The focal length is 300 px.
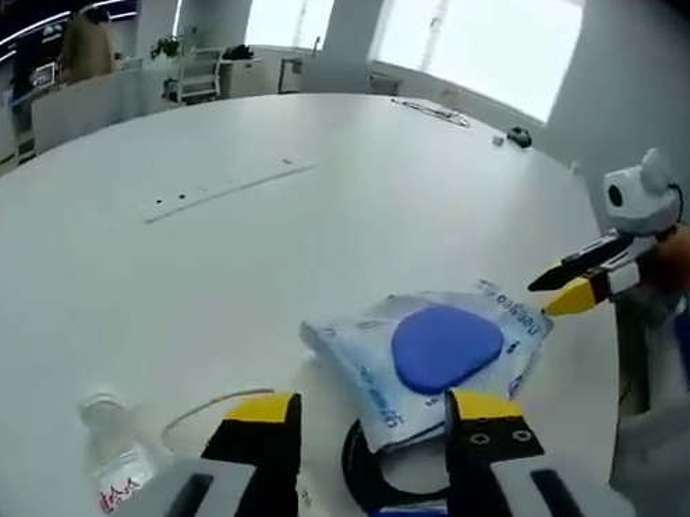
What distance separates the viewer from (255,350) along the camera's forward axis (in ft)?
0.701

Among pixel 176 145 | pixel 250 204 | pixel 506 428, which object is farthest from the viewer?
pixel 176 145

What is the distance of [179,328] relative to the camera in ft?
0.694

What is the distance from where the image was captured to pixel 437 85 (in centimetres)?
211.3

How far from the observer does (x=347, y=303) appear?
0.267 m

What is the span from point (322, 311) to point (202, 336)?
0.350 feet

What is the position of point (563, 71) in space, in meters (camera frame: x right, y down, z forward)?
(1.562, -1.413, 1.375)

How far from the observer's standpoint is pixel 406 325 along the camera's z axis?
0.746ft

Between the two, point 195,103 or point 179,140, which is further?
point 195,103

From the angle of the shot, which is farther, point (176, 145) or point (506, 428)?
point (176, 145)

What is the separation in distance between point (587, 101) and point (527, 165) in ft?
4.296

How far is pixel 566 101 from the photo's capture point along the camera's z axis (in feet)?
4.749

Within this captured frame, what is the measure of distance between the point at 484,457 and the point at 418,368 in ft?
0.436

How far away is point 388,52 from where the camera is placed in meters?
2.271

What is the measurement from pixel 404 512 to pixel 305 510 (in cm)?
6.4

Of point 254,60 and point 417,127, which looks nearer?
point 417,127

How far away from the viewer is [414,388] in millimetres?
179

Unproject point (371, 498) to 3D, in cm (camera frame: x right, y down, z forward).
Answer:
(1.2, 14.4, 13.2)

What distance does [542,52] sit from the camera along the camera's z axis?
1411mm

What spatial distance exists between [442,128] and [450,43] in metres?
1.635

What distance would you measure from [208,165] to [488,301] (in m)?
0.456

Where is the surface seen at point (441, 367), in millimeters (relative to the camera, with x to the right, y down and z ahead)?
(68, 79, 194)

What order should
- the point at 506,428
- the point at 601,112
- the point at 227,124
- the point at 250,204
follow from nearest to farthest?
the point at 506,428
the point at 250,204
the point at 227,124
the point at 601,112
